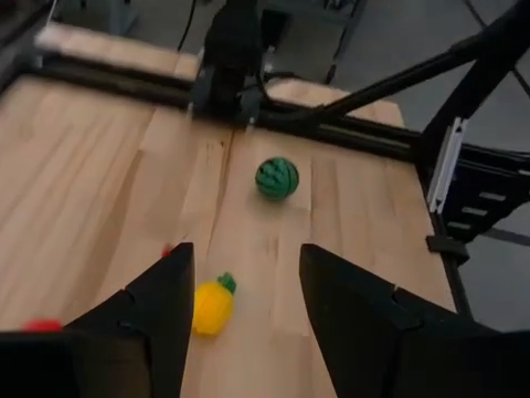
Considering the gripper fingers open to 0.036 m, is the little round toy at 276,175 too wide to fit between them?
yes

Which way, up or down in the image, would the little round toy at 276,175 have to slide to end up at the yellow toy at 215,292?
down

